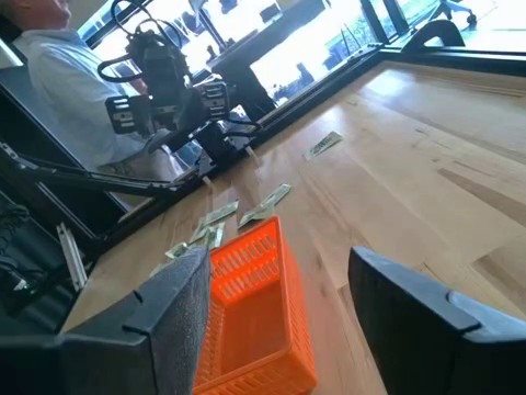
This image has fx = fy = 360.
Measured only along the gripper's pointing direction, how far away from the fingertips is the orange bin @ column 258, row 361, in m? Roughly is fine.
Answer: 0.07 metres.
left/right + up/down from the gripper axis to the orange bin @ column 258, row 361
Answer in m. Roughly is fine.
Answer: Left by 0.01 metres; down by 0.11 metres.
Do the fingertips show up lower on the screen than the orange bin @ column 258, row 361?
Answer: No.
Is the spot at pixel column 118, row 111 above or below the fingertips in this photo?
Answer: Above.
